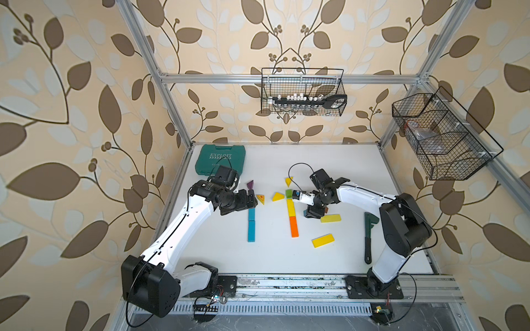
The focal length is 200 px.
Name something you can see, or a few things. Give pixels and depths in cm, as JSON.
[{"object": "orange rectangular block", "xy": [293, 224], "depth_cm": 90.5}, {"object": "yellow long block", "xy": [319, 242], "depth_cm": 86.1}, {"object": "clear plastic bag", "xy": [419, 133], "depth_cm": 74.1}, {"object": "socket bit holder strip", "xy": [327, 101], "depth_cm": 84.2}, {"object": "green plastic tool case", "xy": [211, 158], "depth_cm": 109.6}, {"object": "green handled tool", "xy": [370, 220], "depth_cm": 90.4}]
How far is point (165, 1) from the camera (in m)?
0.737
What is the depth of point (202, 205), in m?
0.506
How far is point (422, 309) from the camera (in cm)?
71.1
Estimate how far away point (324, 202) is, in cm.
78.4
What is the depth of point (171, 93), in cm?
101.8
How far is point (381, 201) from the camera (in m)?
0.526
